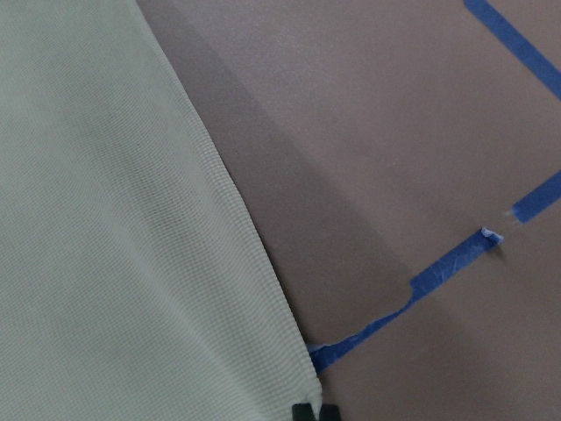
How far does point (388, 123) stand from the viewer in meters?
0.212

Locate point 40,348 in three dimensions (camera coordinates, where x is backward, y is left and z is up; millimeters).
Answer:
(-220, 131, -76)

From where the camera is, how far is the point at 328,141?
21.7 cm

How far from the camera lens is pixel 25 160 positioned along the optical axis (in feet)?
0.812

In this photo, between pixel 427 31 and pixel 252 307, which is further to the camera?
pixel 427 31

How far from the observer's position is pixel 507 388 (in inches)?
7.11

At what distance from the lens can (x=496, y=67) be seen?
0.207m

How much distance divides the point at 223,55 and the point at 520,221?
0.182 metres

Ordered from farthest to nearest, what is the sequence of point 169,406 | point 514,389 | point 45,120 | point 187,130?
point 45,120 → point 187,130 → point 169,406 → point 514,389

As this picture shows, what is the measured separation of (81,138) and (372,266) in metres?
0.185

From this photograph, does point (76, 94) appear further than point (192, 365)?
Yes

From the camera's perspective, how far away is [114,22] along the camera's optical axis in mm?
257

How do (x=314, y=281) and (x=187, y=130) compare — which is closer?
(x=314, y=281)

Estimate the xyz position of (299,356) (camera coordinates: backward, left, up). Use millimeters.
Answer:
(-178, -8, -65)

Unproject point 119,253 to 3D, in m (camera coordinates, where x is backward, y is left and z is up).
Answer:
(-0.222, 0.089, -0.024)

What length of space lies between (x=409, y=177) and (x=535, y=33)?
9.8cm

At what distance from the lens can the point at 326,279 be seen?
0.669 ft

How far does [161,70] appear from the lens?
24.4 centimetres

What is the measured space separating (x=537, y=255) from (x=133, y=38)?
25.5 centimetres

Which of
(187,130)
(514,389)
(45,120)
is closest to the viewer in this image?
(514,389)

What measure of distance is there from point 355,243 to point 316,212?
0.084 feet

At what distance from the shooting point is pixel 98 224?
229 millimetres

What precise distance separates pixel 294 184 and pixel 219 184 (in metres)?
0.040
